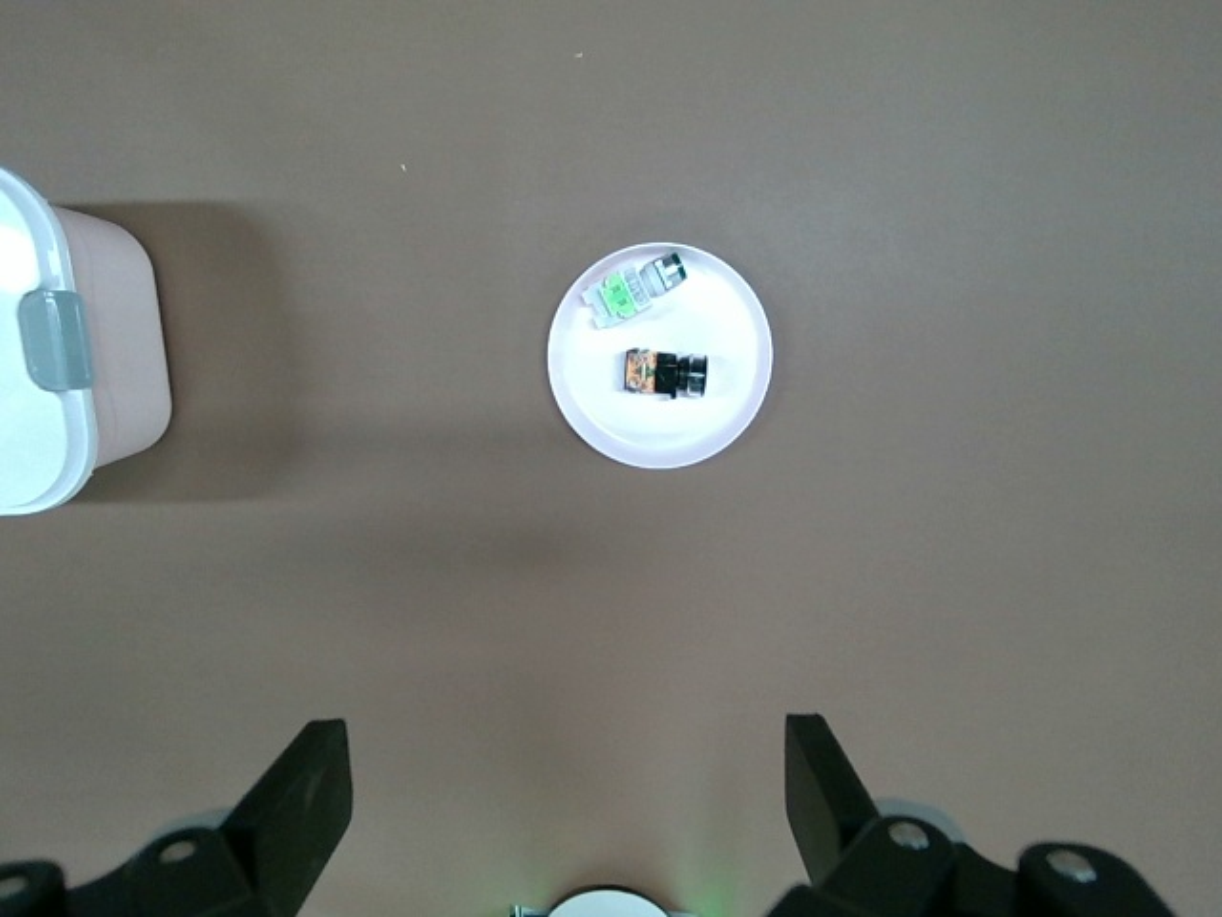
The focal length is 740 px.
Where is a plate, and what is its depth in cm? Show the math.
Pixel: (711, 316)
Edges: (548, 355), (772, 355)
Size in pixels = 772 - 548 = 224 px
Actual size ≈ 18.4 cm
Distance from the camera = focal length * actual size / size in pixels = 740 * 18.4 / 224 = 60.8 cm
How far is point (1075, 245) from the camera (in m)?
0.594
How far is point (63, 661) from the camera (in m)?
0.701
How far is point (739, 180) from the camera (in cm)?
59.5
